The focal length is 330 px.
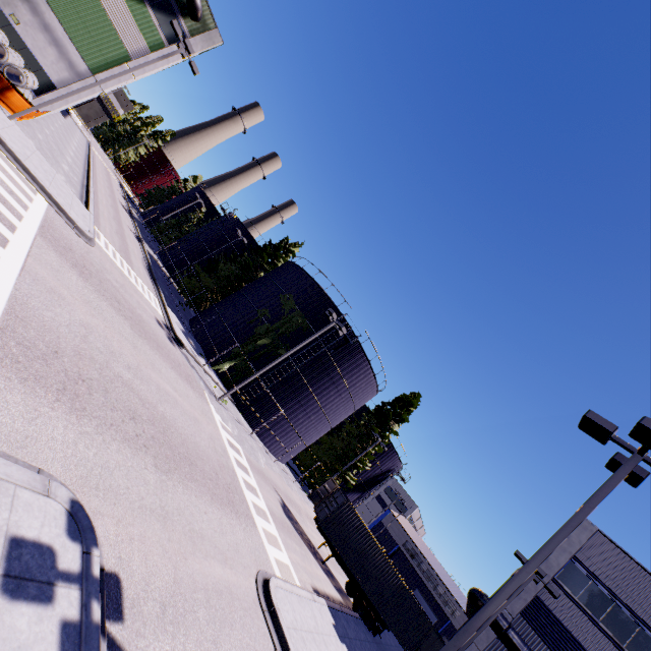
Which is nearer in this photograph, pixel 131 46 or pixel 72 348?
pixel 72 348

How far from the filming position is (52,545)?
462 cm

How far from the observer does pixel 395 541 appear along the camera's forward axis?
6206cm

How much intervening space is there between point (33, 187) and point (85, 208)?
8002 millimetres

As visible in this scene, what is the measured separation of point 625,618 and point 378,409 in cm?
2670

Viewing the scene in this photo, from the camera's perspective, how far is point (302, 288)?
3102 centimetres

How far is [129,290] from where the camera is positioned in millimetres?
18922

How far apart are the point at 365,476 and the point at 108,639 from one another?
42.9m

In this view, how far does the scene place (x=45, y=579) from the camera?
425 centimetres

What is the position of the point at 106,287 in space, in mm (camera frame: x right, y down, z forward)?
(-10233, -1781, 15195)

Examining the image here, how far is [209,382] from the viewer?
76.0 ft

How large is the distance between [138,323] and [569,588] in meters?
28.0

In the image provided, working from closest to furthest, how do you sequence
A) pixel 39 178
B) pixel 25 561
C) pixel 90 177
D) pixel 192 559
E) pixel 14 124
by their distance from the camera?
pixel 25 561 < pixel 192 559 < pixel 39 178 < pixel 14 124 < pixel 90 177

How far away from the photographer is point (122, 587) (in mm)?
5664

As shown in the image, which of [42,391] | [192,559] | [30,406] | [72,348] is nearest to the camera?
[30,406]

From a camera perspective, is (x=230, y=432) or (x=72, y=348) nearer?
(x=72, y=348)

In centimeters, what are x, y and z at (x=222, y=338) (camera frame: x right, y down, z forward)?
(-925, 114, 2917)

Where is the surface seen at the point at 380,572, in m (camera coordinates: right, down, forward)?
(3.70, 16.45, 21.70)

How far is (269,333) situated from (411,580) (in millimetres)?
58295

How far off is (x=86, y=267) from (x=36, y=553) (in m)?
13.4

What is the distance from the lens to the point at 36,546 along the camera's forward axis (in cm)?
440

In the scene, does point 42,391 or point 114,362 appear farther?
point 114,362

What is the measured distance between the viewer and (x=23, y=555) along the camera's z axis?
4.18 m
